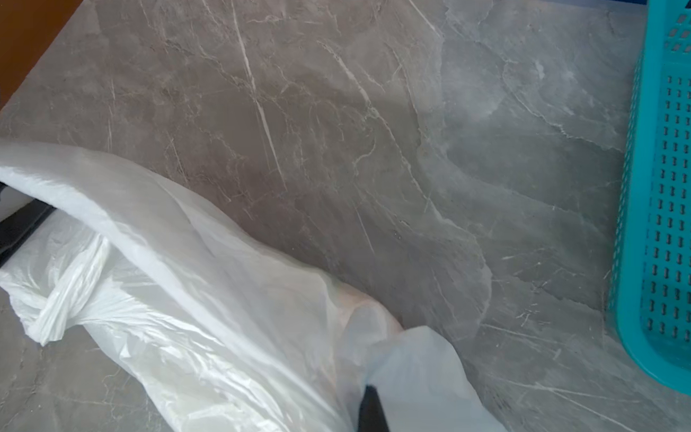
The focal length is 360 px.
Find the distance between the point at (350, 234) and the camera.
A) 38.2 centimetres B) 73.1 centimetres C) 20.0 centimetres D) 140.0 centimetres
A) 38.2 centimetres
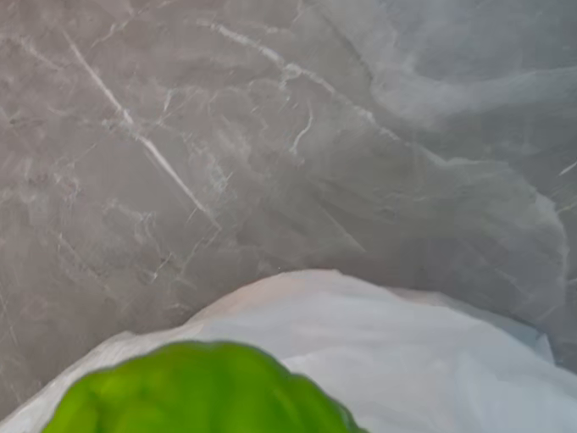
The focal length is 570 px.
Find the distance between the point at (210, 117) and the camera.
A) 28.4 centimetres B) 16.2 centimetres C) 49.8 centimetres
C) 49.8 centimetres
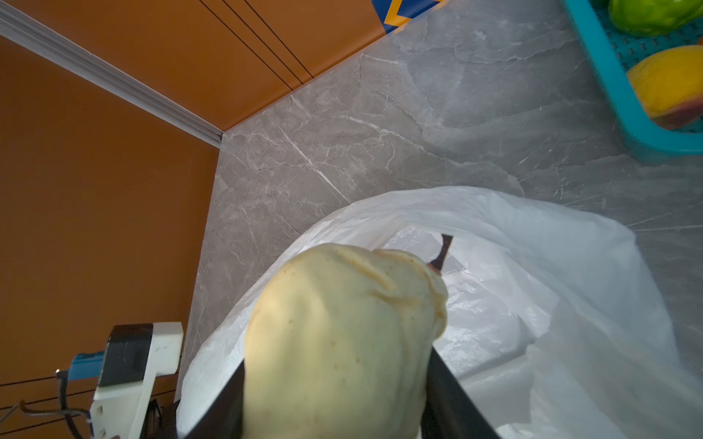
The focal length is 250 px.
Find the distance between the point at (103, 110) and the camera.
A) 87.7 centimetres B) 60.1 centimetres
B) 60.1 centimetres
